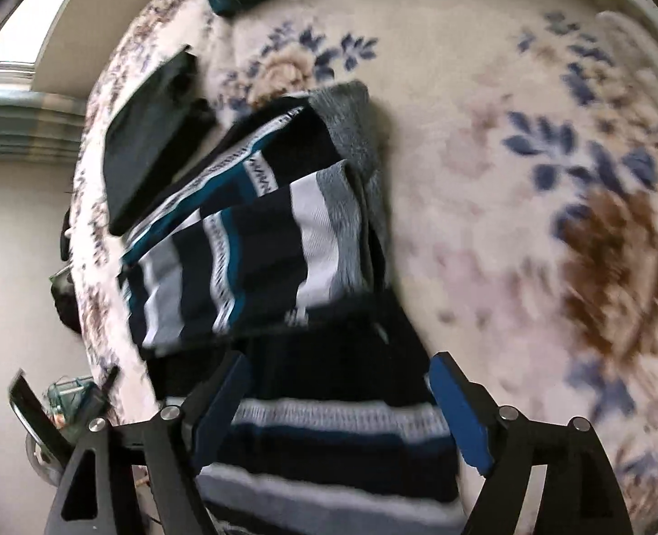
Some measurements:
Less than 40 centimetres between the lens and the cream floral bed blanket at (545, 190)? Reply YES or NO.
YES

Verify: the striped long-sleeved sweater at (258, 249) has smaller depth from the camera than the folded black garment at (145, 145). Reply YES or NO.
YES

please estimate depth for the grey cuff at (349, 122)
It's 20.8 centimetres away.

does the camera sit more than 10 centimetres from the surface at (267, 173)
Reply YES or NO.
YES

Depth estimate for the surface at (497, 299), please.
Depth: 19.3 centimetres.

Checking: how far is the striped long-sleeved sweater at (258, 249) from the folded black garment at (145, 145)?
Close to 34.2 centimetres.

